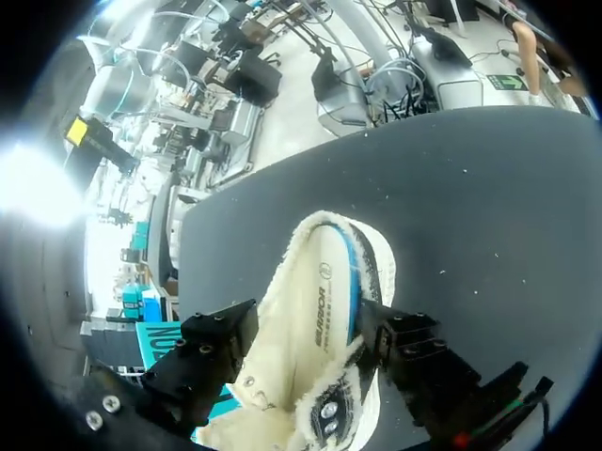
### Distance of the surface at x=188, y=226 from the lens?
Close to 41.0 cm.

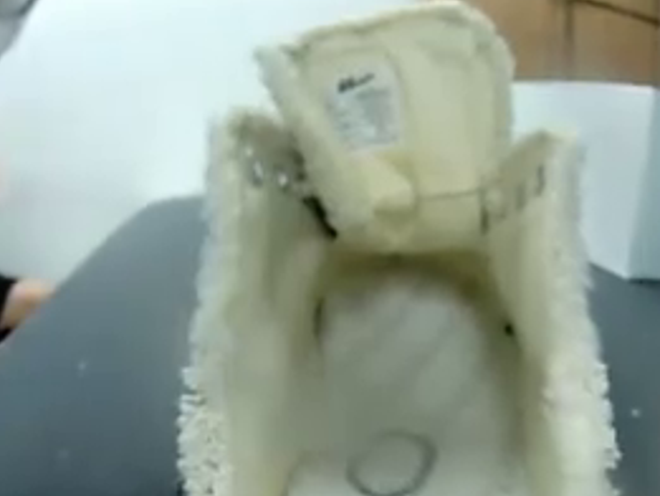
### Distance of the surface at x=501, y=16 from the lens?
Close to 136.5 cm.

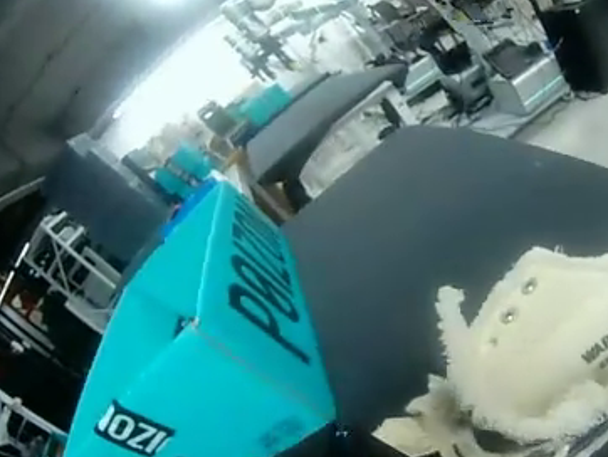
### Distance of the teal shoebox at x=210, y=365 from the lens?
Close to 22.4 cm.

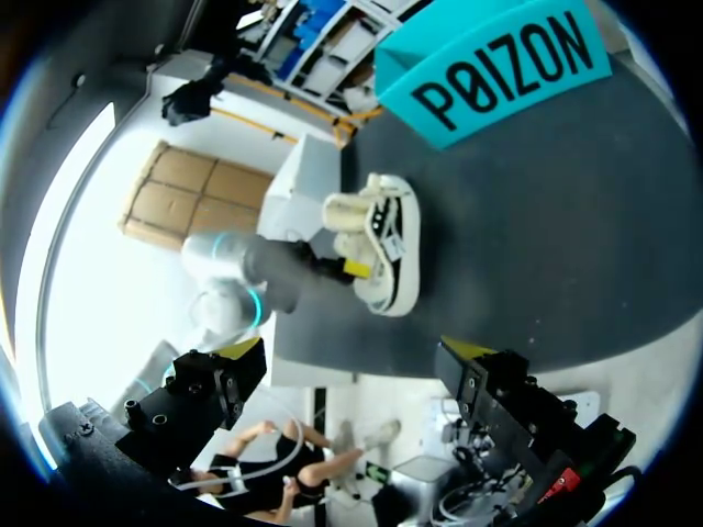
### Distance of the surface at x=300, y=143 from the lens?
Close to 69.5 cm.

